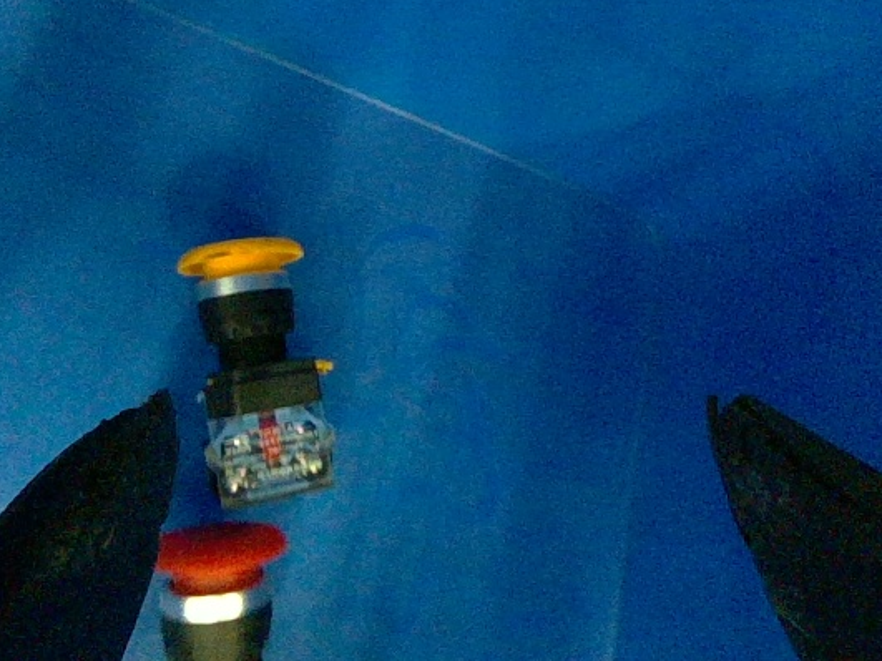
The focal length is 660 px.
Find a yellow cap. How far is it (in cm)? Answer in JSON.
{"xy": [249, 254], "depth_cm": 19.3}
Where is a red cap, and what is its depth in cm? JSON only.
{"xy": [210, 560], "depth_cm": 17.2}
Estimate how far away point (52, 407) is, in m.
0.194
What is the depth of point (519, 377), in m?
0.254
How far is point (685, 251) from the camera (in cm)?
28.3
